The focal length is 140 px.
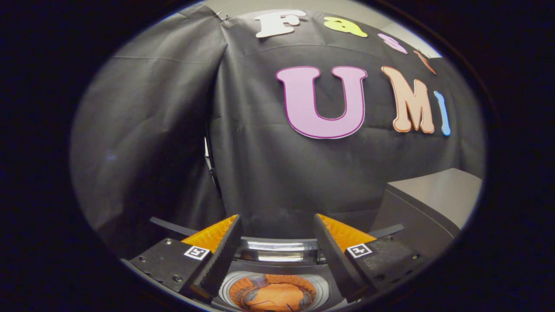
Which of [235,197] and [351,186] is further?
[351,186]

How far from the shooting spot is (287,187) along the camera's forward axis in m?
0.51

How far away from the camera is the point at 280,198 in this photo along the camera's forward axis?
0.52m

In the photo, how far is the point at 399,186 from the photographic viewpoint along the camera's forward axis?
185 mm

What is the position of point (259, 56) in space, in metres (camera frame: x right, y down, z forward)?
(-0.084, -0.467, 0.393)

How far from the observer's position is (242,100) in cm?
45.3

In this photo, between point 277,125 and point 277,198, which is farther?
point 277,198

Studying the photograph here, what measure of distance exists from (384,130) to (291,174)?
0.38 meters

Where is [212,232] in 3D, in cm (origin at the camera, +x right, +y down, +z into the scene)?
(-5.9, 7.1, 9.7)

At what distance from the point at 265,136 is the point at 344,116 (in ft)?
0.91

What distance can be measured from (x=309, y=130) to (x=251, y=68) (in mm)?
358

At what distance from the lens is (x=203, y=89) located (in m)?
0.31

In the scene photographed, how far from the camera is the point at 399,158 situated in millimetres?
399

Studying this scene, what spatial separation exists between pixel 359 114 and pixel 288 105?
9.48 inches

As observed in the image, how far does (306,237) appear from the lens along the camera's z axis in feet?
1.81

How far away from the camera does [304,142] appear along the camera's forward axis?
0.47 m

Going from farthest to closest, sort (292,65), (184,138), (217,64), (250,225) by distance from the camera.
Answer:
(250,225) > (292,65) > (217,64) > (184,138)

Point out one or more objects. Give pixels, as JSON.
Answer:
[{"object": "washing machine", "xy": [278, 260]}, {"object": "orange garment", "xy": [275, 296]}]
